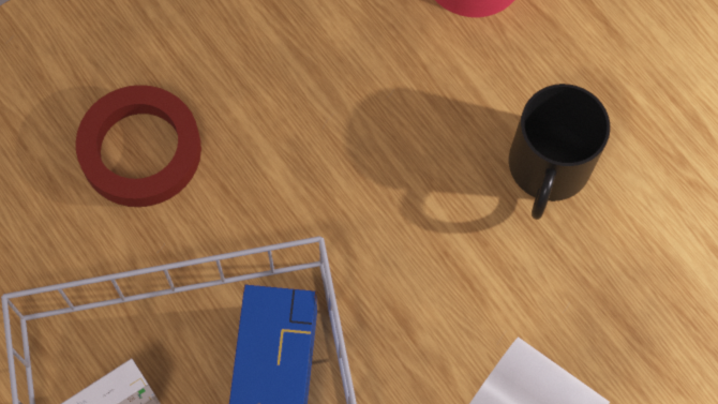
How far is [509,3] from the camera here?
4.322ft

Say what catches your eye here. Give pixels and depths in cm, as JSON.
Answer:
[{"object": "mug", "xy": [559, 137], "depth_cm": 127.0}]

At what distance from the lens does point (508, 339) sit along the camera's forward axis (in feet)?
3.96

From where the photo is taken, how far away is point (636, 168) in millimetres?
1265

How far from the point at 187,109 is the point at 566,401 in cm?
55.5

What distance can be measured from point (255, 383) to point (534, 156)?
31.6 centimetres

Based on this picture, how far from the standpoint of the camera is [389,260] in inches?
48.43

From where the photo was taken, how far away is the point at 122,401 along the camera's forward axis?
1097 mm

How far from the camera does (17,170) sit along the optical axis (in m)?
1.25

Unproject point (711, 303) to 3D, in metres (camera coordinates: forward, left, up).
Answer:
(1.221, -0.324, -0.094)

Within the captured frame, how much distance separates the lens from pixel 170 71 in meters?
1.29

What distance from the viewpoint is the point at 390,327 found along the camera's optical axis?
3.965 ft

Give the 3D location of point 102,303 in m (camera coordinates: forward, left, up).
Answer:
(1.206, 0.233, -0.092)
